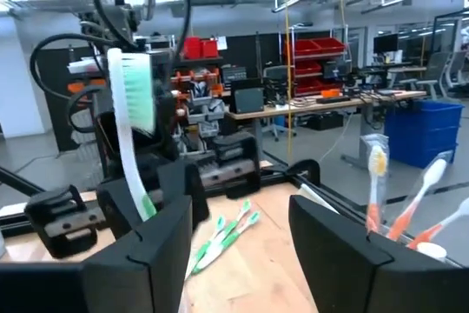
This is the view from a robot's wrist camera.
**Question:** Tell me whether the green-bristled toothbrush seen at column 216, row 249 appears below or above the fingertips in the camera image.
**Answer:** Below.

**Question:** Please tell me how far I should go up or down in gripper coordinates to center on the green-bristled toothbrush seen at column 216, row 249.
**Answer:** 25.3 centimetres down.

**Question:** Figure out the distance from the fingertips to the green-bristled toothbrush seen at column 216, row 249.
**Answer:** Approx. 38.3 centimetres.

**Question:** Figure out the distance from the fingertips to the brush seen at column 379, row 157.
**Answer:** Approx. 25.9 centimetres.

